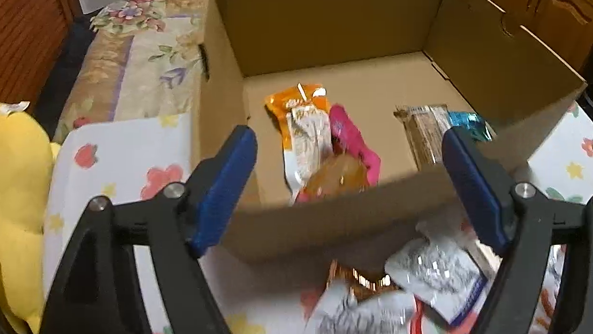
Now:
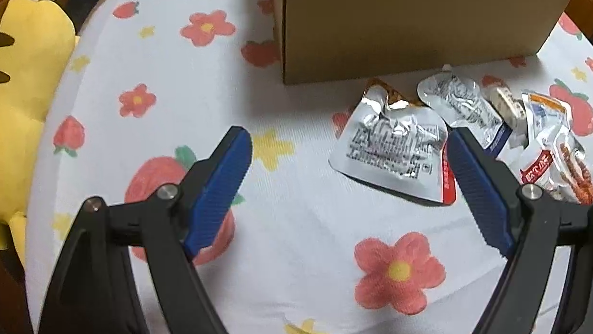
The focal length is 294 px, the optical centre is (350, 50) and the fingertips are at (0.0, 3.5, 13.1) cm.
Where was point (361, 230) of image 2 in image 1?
out of view
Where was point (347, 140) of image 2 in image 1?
[314, 327]
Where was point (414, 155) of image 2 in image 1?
out of view
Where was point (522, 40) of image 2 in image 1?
[511, 159]
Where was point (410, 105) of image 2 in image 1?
[376, 291]
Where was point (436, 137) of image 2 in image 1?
[402, 319]
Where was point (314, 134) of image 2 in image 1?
[284, 316]
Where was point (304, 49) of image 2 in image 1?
[260, 247]
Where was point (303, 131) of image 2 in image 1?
[273, 312]
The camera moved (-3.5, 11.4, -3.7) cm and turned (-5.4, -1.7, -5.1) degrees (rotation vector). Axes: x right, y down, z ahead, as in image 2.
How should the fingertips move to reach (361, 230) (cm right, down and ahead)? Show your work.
In image 1: out of view, so can't triangulate
Depth ≈ 15.1 cm
Right of the camera ≈ 0.7 cm
Down from the camera ≈ 10.6 cm
Offset = (right, down, depth) − fingertips = (0.7, 10.6, 15.1) − (0.0, 3.5, 13.1) = (0.7, 7.1, 2.0) cm
Between the fingers? no
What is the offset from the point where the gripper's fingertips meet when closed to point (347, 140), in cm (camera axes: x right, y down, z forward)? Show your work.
In image 1: (314, 327)
Lens distortion: too large to triangulate
Depth ≈ 19.0 cm
Right of the camera ≈ -0.2 cm
Down from the camera ≈ 6.0 cm
Offset = (right, down, depth) − fingertips = (-0.2, 6.0, 19.0) − (0.0, 3.5, 13.1) = (-0.2, 2.5, 5.9) cm
Between the fingers? no
